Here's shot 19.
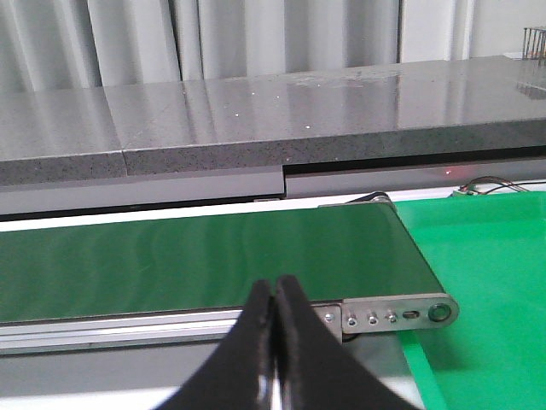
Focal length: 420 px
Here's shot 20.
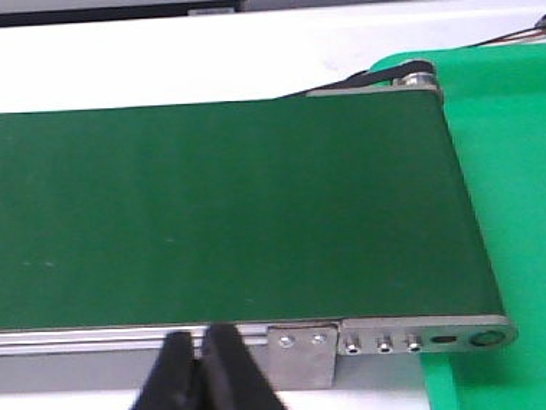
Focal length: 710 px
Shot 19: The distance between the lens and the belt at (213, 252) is 14.6 inches.
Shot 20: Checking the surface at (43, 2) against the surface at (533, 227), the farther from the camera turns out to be the surface at (43, 2).
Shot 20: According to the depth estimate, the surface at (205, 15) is 23.0 inches from the camera.
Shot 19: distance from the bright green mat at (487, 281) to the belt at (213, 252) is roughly 10.4 inches
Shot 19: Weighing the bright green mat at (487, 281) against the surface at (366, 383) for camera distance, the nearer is the surface at (366, 383).
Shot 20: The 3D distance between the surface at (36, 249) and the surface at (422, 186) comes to 8.1 inches.
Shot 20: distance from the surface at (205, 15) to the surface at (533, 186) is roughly 11.3 inches
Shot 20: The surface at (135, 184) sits 15.2 inches from the camera.
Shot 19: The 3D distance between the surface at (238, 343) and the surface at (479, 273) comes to 15.9 inches.
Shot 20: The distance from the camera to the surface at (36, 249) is 14.2 inches.
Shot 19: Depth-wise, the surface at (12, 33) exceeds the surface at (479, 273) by 28.4 inches.
